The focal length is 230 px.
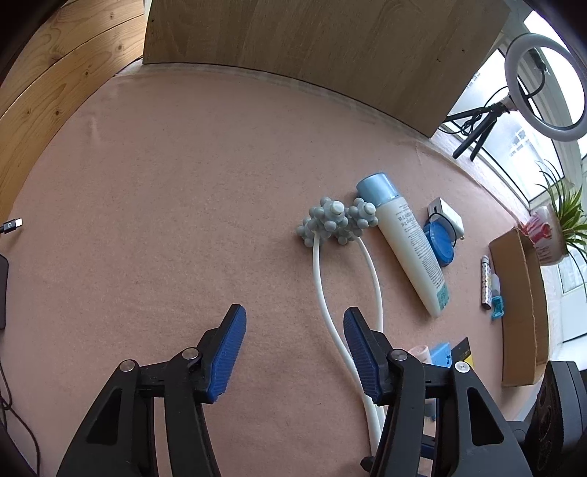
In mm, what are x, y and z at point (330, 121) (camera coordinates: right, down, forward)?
(44, -162, 250)

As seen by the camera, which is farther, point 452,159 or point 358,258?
point 452,159

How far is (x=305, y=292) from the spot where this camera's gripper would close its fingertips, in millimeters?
28

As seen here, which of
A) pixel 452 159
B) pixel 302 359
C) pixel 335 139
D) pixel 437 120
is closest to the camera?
pixel 302 359

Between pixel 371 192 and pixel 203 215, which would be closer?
pixel 203 215

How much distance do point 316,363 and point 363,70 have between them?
39.1cm

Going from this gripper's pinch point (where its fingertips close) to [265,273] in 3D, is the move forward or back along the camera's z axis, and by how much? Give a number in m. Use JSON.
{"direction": "forward", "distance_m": 0.023}

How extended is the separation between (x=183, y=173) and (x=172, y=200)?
2.8 centimetres

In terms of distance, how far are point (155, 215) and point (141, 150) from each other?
7.6 cm

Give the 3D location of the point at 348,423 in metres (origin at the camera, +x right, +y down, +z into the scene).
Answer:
(0.039, 0.127, 0.127)

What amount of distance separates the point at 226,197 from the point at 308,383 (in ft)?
0.484

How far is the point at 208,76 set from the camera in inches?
8.93

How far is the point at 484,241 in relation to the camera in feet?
0.929

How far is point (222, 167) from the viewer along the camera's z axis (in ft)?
0.575

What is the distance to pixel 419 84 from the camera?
0.870ft

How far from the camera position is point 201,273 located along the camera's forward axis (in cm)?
13.9

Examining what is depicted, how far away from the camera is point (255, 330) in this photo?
137 mm

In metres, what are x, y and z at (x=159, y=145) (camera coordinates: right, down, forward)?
(-0.125, -0.097, 0.164)

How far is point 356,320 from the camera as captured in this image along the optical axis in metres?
0.100

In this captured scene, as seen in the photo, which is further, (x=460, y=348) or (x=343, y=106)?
(x=343, y=106)

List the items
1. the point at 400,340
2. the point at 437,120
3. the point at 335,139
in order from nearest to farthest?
the point at 400,340 → the point at 335,139 → the point at 437,120

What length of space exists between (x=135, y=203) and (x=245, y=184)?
0.091 m

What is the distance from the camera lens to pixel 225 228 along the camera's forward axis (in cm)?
15.6

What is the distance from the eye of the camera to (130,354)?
10.3 cm

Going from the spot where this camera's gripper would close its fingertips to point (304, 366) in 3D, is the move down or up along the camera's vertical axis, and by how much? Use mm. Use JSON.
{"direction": "down", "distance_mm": 42}

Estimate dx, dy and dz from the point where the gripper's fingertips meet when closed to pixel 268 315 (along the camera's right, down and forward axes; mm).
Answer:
(-17, 8, 12)

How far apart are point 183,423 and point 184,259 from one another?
4.45 inches
